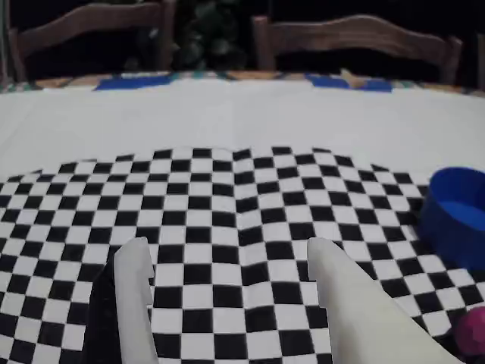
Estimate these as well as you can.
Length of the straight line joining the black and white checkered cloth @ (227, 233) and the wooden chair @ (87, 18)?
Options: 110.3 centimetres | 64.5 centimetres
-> 64.5 centimetres
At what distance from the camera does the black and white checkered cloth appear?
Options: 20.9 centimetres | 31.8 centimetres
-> 31.8 centimetres
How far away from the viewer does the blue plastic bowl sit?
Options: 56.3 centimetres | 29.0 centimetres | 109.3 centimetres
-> 29.0 centimetres
